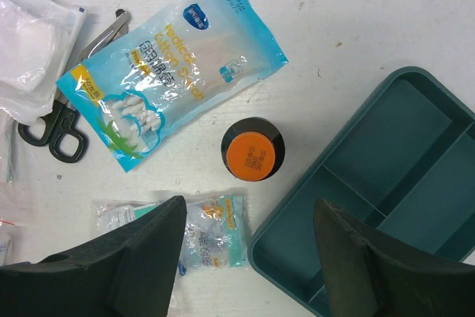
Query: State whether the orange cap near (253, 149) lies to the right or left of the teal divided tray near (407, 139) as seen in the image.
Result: Left.
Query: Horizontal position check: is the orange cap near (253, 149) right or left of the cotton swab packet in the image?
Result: Right.
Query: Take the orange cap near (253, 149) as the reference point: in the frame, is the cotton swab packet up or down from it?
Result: Up.
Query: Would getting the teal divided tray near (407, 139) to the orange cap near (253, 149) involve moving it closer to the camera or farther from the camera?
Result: Closer.
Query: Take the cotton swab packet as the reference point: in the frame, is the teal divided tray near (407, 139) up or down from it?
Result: Down.
